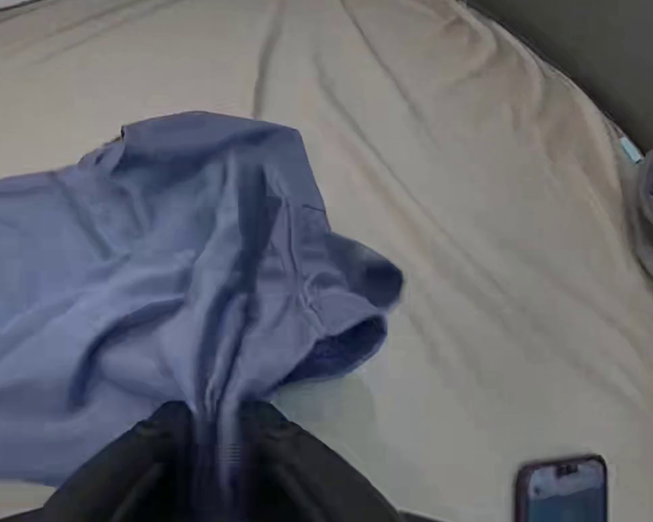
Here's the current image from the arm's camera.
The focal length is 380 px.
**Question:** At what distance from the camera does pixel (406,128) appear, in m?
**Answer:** 0.409

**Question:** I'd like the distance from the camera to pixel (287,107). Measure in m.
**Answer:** 0.411

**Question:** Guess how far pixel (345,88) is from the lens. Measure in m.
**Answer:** 0.449

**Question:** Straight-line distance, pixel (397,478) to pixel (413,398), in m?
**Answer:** 0.051

